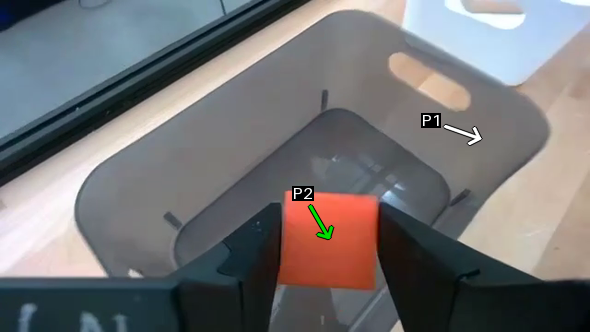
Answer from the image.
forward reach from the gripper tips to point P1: 3.0 inches.
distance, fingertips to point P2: 0.5 inches.
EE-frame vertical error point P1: 0.5 inches up.
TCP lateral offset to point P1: 3.8 inches to the right.
